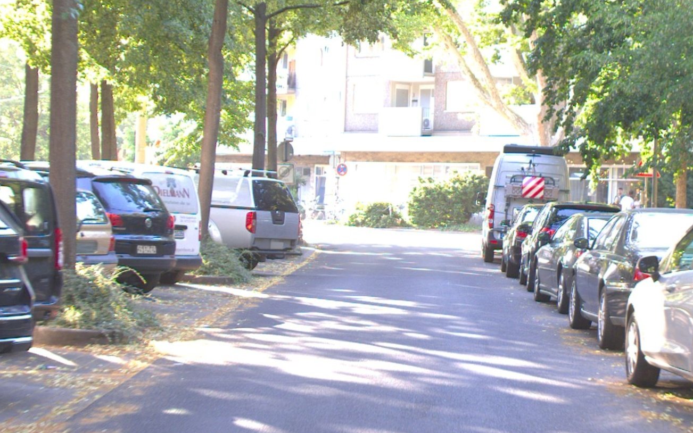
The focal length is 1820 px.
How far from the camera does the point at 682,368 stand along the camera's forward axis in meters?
14.3

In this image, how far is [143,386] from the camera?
1365cm

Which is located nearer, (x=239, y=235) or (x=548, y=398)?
(x=548, y=398)

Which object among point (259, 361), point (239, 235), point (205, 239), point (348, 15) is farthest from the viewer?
point (348, 15)

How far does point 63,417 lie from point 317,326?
319 inches

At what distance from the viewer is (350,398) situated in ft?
43.1

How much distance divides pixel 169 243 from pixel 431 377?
32.7 feet

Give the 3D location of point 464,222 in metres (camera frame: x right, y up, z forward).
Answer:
(4.86, -0.22, 74.71)

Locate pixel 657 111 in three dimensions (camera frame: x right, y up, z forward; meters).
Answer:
(6.01, 2.01, 35.08)

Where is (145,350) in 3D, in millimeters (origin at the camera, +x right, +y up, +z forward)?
(-1814, -1201, 16479)

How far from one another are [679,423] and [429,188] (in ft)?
213

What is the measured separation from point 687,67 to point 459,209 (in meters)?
46.7

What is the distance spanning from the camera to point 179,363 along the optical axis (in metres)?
15.5

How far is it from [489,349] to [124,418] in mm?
6176

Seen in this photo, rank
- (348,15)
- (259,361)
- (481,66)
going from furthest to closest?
(481,66)
(348,15)
(259,361)

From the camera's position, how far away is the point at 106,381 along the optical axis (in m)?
14.0

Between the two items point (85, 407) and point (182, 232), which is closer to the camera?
point (85, 407)

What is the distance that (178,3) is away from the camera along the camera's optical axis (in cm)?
3680

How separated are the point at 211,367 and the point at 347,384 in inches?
65.0

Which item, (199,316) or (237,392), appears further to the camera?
(199,316)

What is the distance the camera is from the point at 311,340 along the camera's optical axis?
1805 cm

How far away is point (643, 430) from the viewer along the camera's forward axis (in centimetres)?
1172

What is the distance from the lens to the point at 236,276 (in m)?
28.7
